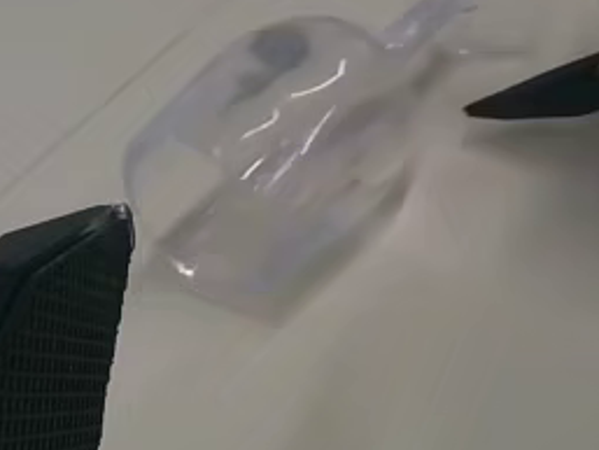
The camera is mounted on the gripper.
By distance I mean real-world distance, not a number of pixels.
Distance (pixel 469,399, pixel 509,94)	118mm
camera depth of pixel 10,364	74mm
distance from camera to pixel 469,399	261mm
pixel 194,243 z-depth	336mm
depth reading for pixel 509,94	325mm
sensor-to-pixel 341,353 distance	284mm
